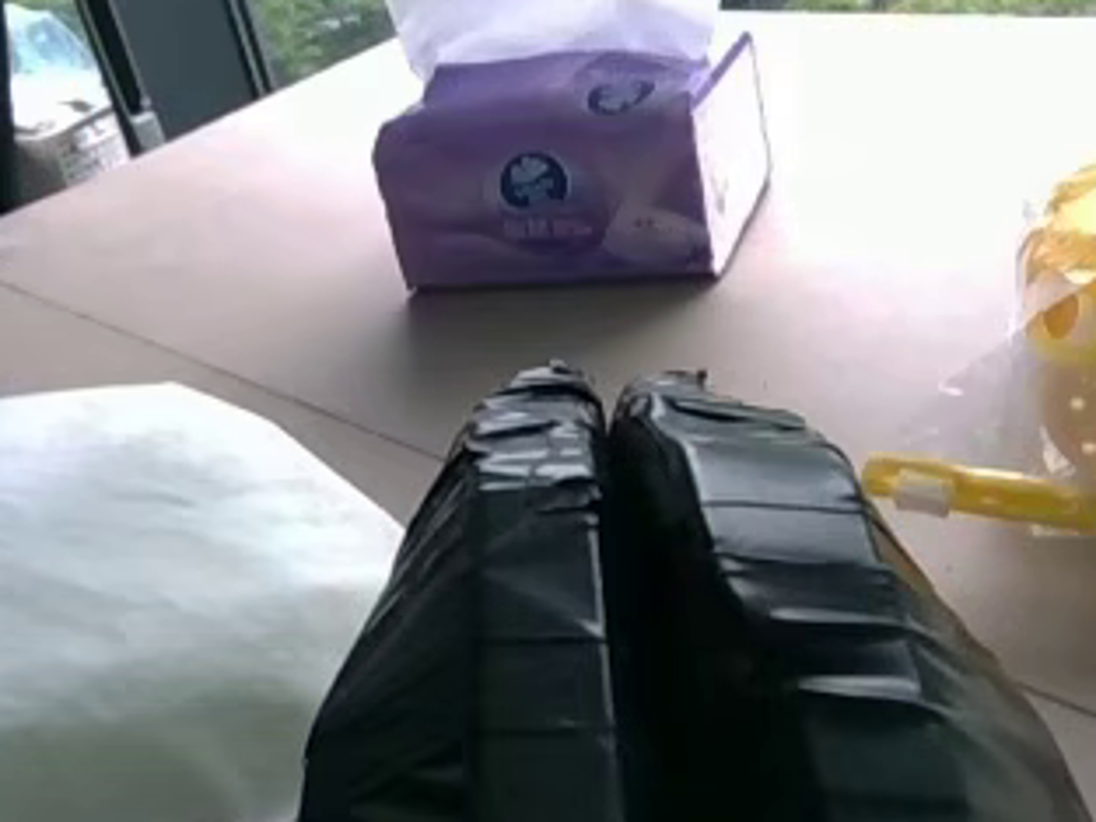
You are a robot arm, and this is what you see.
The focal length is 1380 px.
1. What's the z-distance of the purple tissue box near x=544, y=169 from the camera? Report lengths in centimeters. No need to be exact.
~46 centimeters
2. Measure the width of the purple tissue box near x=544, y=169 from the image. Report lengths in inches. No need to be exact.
~3 inches
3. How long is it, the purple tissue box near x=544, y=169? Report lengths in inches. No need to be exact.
~5 inches
